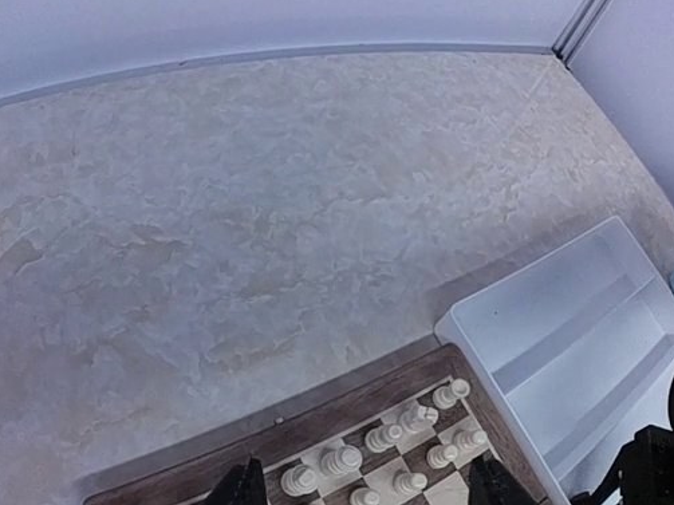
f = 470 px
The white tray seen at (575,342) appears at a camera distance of 41.1 cm.
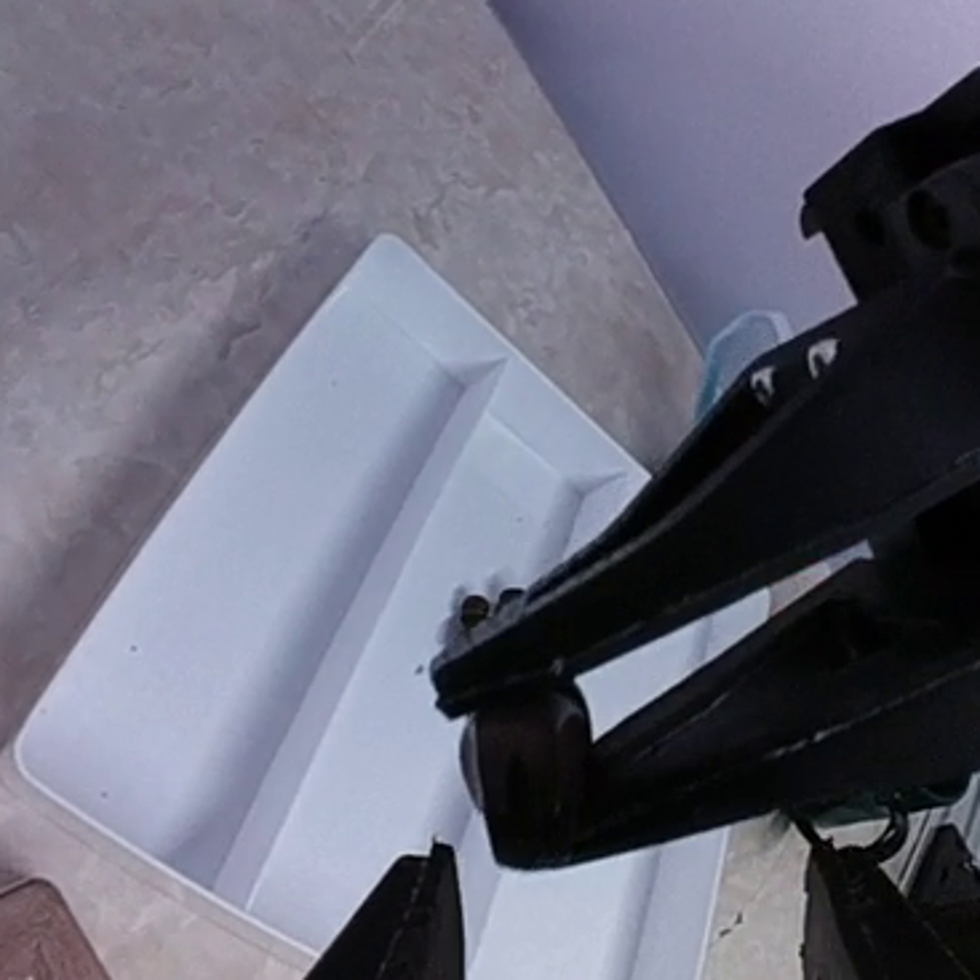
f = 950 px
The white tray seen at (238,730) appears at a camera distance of 28.3 cm.
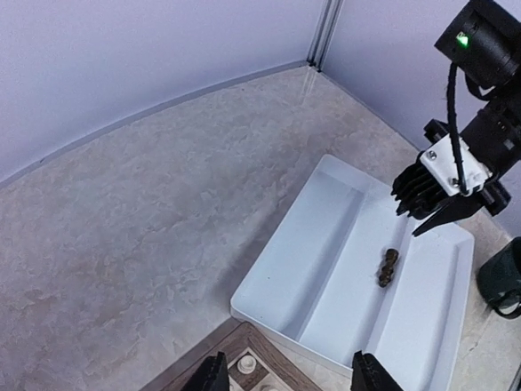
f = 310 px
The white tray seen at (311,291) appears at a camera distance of 36.3 cm.
